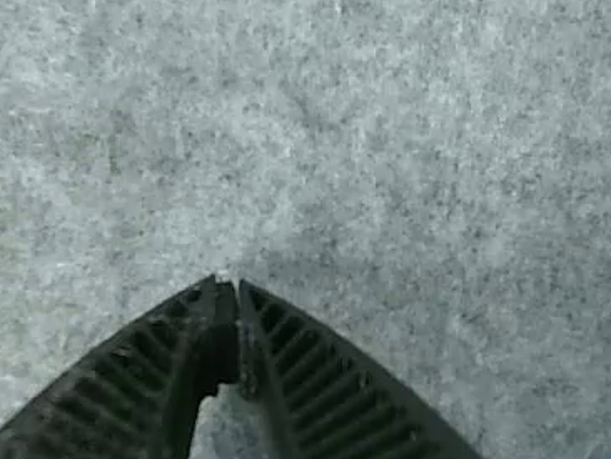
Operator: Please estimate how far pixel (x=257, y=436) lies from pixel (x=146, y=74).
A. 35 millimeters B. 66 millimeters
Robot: B. 66 millimeters
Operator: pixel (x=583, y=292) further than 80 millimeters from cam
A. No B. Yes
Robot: B. Yes
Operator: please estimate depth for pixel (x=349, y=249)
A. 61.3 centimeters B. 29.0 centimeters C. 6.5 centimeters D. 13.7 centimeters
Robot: D. 13.7 centimeters
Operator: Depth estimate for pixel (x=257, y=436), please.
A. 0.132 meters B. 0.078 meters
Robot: A. 0.132 meters
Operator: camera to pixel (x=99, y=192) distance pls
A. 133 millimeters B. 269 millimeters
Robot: A. 133 millimeters
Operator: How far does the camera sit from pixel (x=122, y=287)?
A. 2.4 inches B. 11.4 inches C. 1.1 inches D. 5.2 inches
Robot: D. 5.2 inches
